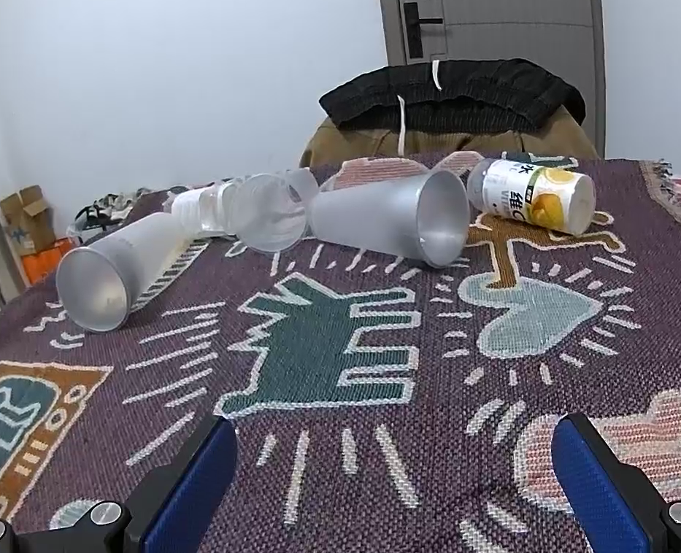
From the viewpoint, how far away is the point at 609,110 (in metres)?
1.496

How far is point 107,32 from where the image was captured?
68.49 inches

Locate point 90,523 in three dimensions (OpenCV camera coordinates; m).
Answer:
(-0.049, 0.045, 0.066)

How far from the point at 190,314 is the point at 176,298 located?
47 mm

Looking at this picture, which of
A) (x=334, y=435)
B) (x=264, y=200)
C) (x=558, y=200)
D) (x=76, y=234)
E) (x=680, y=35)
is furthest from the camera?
(x=76, y=234)

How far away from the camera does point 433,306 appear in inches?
13.26

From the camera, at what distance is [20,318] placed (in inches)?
16.75

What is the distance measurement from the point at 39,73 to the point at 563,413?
2722 millimetres

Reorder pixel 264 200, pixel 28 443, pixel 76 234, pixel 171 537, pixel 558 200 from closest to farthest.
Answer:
1. pixel 171 537
2. pixel 28 443
3. pixel 558 200
4. pixel 264 200
5. pixel 76 234

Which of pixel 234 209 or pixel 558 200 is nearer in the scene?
pixel 558 200

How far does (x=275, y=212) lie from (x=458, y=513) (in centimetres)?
36.5

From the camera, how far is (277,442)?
242mm

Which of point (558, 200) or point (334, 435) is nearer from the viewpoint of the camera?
point (334, 435)

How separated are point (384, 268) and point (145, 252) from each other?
249 mm

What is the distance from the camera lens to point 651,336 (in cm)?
24.8

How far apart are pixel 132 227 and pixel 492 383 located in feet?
1.347

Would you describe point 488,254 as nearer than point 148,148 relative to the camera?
Yes

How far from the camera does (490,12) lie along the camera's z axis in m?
1.482

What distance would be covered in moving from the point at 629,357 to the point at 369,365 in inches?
6.70

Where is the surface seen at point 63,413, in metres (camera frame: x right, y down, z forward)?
(-0.218, 0.101, 0.290)

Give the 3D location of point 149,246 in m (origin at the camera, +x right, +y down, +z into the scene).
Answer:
(-0.208, -0.033, 0.458)

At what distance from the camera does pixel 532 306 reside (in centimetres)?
31.1

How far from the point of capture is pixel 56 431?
0.274 m
